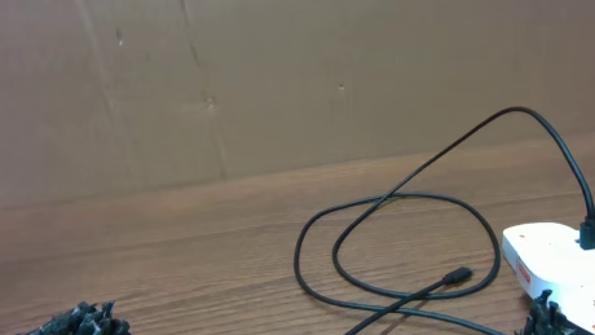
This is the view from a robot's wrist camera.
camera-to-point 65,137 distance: 64.5 cm.
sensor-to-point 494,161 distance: 55.3 cm.
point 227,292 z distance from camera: 40.4 cm.
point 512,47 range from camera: 55.2 cm.
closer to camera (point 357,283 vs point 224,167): Point 357,283.
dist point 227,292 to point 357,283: 12.6 cm.
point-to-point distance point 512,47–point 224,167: 44.4 cm.
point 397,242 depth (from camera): 42.8 cm.
